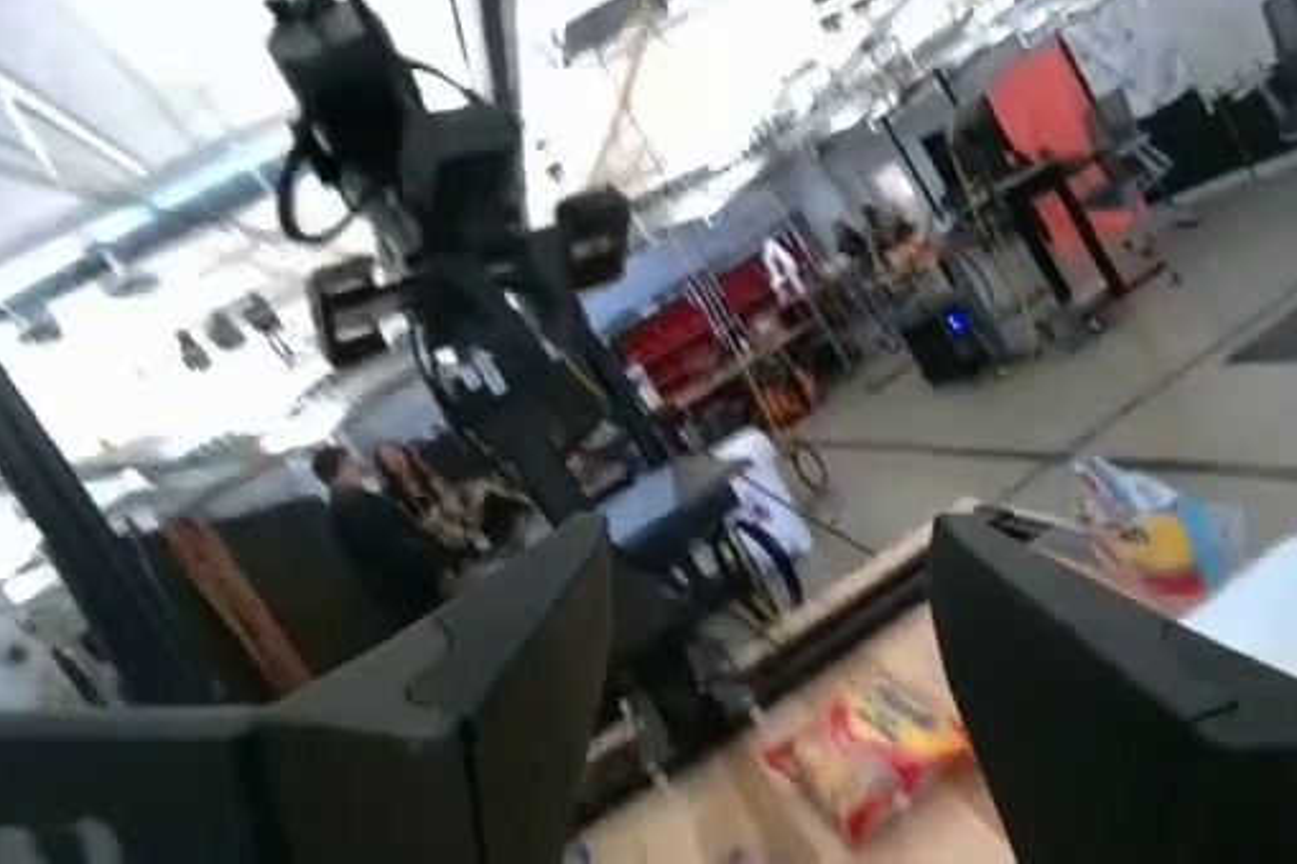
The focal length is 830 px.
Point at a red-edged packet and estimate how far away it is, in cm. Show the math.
Location: (882, 740)
Edge pixels: (810, 797), (931, 704)
Span in the image = √((931 − 810)² + (797 − 704)²) = 153 px
Real span ≈ 11.1 cm
Distance = focal length × real span ÷ span in the image = 830 × 11.1 ÷ 153 = 60.2 cm
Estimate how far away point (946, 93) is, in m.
5.024
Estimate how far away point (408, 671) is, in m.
0.064
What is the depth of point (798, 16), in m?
4.913
